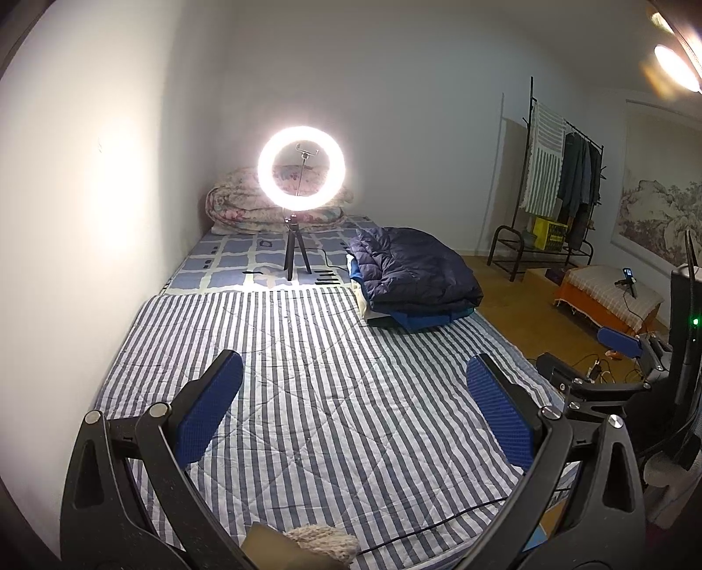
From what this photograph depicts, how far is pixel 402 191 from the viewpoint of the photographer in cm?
190.0

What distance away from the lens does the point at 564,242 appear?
2067mm

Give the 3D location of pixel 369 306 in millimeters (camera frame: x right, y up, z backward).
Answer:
(43, -67, -633)

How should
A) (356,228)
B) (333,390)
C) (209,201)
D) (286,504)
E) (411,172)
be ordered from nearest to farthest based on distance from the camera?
(286,504)
(333,390)
(209,201)
(356,228)
(411,172)

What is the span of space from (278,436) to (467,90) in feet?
8.014

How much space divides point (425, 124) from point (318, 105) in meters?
0.796

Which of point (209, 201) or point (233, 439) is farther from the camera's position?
point (209, 201)

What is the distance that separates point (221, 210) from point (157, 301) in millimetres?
679

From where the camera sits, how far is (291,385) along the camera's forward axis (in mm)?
467

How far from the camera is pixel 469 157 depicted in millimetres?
1909

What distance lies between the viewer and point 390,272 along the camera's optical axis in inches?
24.74

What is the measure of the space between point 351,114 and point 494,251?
5.640ft

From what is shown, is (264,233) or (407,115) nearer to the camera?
(264,233)

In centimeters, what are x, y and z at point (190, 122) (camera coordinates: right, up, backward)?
(-71.1, 68.7, -89.4)

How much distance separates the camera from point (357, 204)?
1852 mm

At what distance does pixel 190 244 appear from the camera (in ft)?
3.473

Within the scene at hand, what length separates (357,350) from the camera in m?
0.585

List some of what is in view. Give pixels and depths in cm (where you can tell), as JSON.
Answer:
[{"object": "thin black cable", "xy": [440, 522]}, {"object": "blue checked sheet", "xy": [237, 259], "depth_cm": 101.0}, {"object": "lit ring light", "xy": [302, 169]}, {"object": "striped quilt", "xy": [307, 373], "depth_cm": 50.2}]
